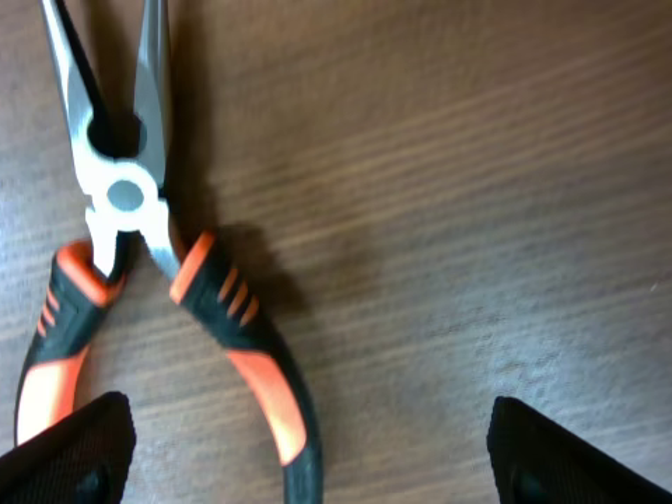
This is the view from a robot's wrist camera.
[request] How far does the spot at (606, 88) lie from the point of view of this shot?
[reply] 12.8 centimeters.
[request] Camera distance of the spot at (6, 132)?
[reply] 11.5 centimeters.
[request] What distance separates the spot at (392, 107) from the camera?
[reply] 12.3 centimeters.
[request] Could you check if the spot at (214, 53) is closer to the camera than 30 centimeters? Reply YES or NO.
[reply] YES.
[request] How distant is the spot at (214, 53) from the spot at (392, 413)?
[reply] 11.8 centimeters.
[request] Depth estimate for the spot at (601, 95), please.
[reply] 12.8 centimeters.
